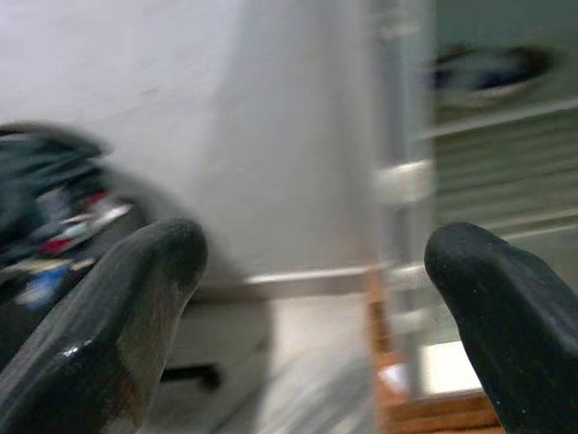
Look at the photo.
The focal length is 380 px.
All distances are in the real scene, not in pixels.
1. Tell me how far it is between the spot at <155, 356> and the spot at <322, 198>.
33.3 in
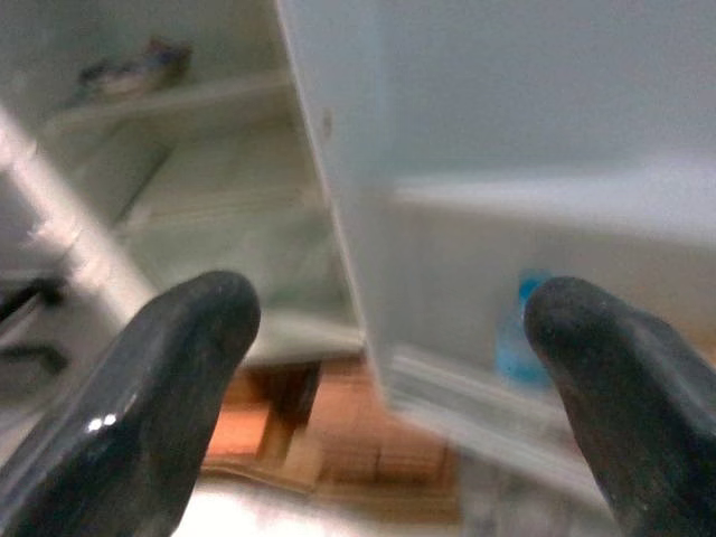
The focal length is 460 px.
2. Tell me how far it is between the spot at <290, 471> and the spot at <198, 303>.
34.9 in
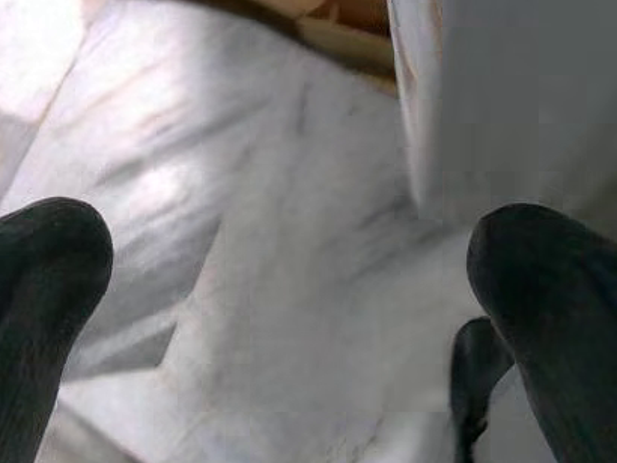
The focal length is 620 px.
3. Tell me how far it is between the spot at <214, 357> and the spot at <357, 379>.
6.2 in
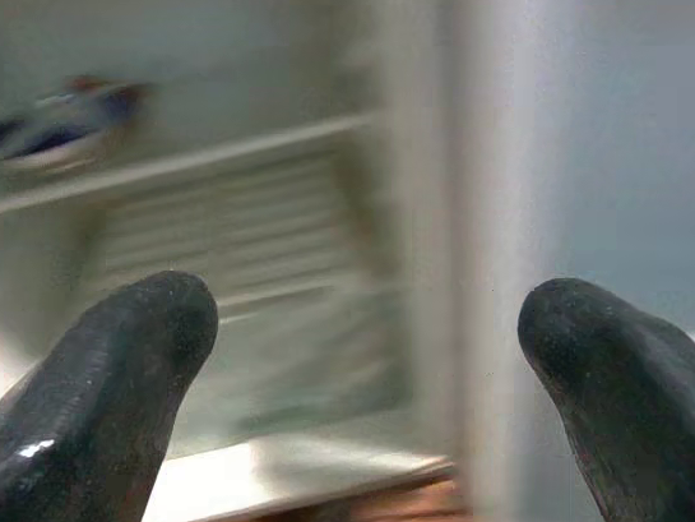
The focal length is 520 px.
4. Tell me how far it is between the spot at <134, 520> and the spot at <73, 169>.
17.1 in
